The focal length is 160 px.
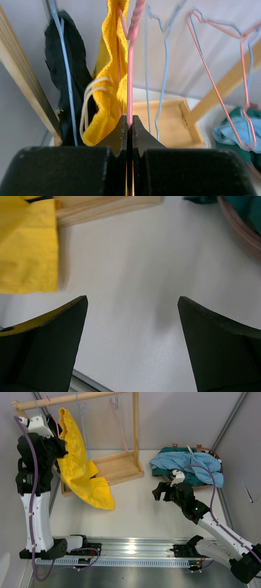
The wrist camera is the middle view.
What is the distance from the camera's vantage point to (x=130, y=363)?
1.047ft

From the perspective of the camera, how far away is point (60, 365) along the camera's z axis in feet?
0.321

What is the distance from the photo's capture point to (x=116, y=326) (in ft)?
1.133

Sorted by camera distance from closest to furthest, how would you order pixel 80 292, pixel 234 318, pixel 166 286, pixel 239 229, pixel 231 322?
pixel 231 322 < pixel 239 229 < pixel 234 318 < pixel 166 286 < pixel 80 292

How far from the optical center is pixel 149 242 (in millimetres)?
359

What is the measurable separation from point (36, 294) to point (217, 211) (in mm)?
507

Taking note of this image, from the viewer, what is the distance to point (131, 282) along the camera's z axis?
0.354 m

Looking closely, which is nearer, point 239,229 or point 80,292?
point 239,229

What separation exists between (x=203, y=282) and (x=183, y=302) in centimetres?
19.1

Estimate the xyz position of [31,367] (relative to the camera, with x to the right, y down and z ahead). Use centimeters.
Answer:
(-4.8, 3.8, 7.1)

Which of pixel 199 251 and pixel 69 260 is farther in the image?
pixel 69 260

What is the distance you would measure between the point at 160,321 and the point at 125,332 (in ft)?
0.265

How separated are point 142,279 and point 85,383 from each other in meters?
0.267

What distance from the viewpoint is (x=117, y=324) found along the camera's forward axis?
1.135ft

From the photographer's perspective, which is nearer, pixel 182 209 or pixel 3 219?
pixel 182 209

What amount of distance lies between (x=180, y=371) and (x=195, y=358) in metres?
0.208

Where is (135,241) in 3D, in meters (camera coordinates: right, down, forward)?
(0.006, -0.106, 0.371)

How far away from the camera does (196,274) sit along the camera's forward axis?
12.16 inches

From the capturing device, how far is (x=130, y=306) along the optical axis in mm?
343

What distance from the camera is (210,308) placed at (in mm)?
288

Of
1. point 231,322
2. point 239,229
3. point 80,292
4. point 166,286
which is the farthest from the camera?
point 80,292

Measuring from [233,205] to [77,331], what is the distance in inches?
9.38

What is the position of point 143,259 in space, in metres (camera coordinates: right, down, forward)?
(0.022, -0.063, 0.356)
